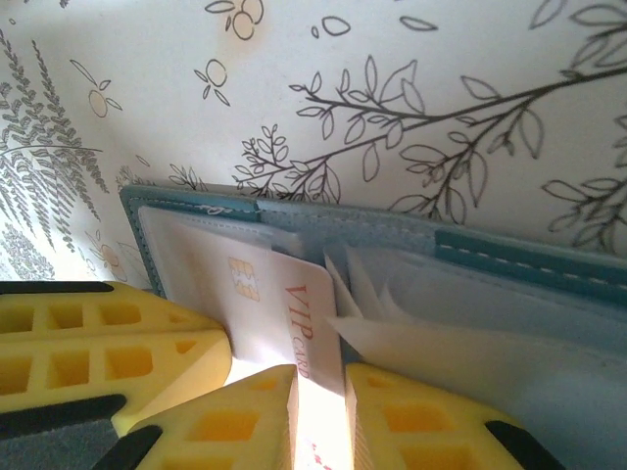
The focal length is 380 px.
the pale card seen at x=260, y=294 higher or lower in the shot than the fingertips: higher
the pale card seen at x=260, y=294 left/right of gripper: left
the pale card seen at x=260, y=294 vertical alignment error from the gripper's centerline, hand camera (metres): up: 0.018
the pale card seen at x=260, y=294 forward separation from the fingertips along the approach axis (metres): 0.010
